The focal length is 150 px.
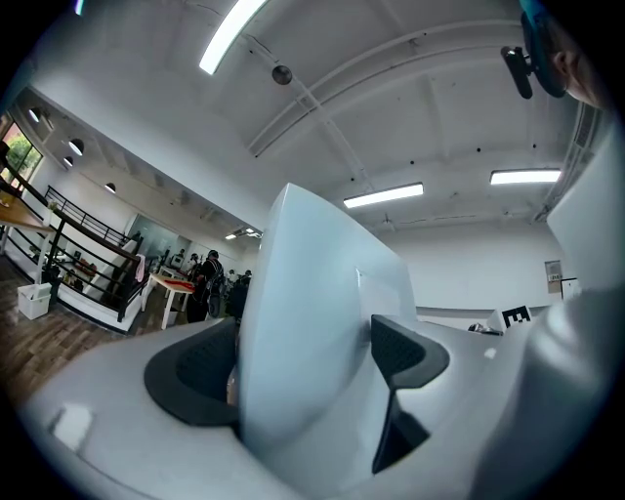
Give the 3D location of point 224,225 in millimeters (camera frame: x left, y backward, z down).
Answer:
(3838, -6095, -1014)

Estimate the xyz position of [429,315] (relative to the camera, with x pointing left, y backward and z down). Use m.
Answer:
(-2.333, -2.258, 1.335)

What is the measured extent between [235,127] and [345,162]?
85.10 inches

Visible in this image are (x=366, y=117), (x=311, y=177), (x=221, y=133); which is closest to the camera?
(x=366, y=117)

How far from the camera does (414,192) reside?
5.791ft

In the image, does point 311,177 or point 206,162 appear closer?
point 206,162

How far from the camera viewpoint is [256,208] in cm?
261.9

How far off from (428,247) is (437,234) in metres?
0.37

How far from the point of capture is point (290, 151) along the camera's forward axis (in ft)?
8.18

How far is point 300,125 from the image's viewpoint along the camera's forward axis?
1834 millimetres

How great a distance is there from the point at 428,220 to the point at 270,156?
346.5 centimetres

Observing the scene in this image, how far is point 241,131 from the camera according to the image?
7.261ft

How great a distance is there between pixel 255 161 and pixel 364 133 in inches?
80.53

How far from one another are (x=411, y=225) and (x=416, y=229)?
18.3 centimetres

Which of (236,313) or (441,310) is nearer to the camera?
(441,310)

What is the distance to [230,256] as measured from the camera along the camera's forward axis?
6228 mm

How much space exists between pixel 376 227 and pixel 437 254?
1498 mm

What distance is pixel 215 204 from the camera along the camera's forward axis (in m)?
2.06

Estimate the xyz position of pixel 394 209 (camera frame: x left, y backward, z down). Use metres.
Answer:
(-1.895, -2.987, -0.854)

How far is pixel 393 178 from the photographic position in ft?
7.69

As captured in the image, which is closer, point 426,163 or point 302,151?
point 426,163

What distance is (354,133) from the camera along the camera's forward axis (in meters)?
1.88

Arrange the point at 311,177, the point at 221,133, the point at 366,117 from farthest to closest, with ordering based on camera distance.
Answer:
the point at 311,177 → the point at 221,133 → the point at 366,117
